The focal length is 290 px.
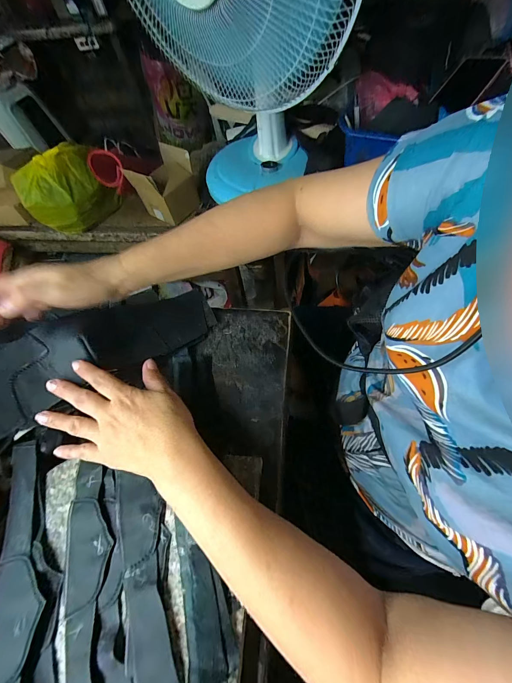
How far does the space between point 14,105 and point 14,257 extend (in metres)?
1.066

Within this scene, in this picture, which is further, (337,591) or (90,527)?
(90,527)

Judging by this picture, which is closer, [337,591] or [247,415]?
[337,591]

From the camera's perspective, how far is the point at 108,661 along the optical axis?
26.3cm

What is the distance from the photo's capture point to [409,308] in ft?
0.833

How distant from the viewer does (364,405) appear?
1.220 ft

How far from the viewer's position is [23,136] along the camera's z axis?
160.4cm

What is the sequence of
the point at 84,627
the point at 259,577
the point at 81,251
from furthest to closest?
the point at 81,251 → the point at 84,627 → the point at 259,577

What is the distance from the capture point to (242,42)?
37.0 centimetres

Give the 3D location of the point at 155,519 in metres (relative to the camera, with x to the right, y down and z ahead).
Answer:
(-0.097, 0.175, 0.311)

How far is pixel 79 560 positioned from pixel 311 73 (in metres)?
0.648

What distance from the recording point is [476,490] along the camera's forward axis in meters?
0.196

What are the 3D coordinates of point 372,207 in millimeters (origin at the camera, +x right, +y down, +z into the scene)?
(107, -123, 247)

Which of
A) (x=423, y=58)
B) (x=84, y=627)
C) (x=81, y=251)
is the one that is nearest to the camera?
(x=84, y=627)

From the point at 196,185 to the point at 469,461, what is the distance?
3.948 feet

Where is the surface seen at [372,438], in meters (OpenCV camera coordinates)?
(0.157, 0.126, 0.379)

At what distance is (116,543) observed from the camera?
0.308 m

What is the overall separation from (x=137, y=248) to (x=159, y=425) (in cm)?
18.6

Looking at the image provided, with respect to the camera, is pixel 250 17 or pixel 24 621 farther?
pixel 250 17

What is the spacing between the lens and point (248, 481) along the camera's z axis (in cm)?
31.5

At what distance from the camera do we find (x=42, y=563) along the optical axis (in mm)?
308

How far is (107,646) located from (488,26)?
1.109m

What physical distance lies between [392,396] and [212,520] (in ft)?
0.740
